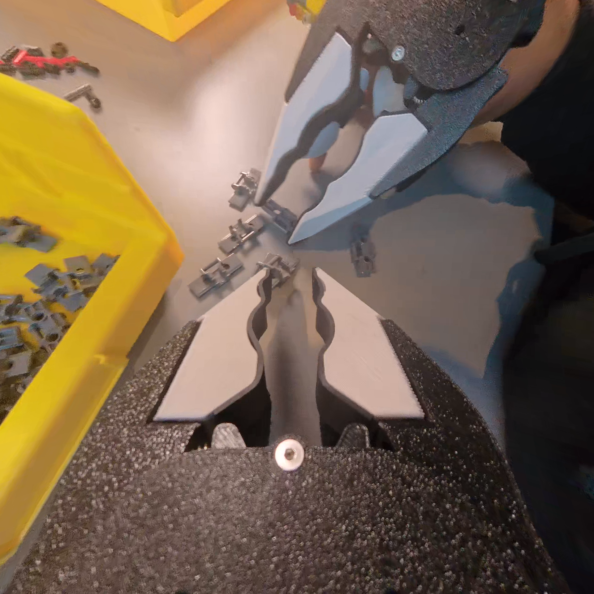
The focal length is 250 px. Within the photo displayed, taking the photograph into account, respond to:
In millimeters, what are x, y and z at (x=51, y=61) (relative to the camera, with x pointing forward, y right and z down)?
(202, -199, -191)

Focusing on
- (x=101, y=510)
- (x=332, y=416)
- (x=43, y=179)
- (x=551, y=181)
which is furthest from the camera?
(x=551, y=181)

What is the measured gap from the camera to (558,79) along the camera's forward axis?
0.160 metres

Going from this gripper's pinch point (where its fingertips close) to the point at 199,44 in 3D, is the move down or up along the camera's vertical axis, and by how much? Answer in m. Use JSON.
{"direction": "up", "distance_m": 0.229}

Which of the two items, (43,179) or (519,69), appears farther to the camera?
(519,69)

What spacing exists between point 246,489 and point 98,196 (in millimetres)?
127

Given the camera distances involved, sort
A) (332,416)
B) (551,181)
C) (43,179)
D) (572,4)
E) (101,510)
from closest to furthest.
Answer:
(101,510)
(332,416)
(43,179)
(572,4)
(551,181)

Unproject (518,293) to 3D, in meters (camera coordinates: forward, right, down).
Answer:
(0.205, 0.182, -0.003)

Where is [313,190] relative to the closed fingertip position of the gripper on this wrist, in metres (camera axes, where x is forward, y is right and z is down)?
(0.055, 0.013, -0.074)

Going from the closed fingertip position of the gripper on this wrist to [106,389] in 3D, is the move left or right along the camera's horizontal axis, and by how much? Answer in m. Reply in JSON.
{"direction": "left", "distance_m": 0.089}

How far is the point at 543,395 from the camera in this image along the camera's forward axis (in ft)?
0.526

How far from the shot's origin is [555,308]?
18.3cm

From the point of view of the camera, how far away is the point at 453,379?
0.571 feet

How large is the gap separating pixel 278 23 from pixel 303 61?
208 mm

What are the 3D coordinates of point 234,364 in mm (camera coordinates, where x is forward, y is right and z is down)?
(77, -19, 21)

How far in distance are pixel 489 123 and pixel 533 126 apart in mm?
96

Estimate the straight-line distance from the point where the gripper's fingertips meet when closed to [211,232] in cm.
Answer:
7.6

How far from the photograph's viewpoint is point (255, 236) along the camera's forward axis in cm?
18.7

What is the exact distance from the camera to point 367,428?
64 mm

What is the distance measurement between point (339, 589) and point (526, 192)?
1.088ft

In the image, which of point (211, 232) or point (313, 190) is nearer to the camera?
point (211, 232)

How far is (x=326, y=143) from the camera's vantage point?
18.7 cm

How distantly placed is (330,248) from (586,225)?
0.823ft

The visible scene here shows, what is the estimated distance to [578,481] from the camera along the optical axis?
0.437 feet

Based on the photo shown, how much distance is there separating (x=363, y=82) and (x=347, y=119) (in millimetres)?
23

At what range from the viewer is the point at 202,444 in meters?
0.061
